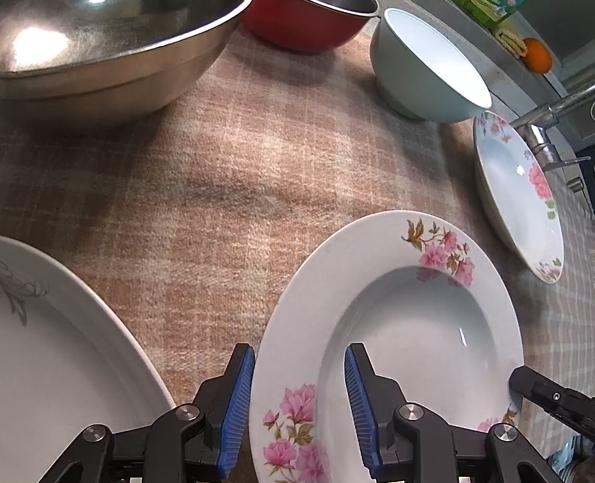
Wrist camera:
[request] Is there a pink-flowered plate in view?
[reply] Yes
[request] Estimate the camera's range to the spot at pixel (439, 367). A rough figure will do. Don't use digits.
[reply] One hundred seventy millimetres
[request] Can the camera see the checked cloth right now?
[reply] Yes
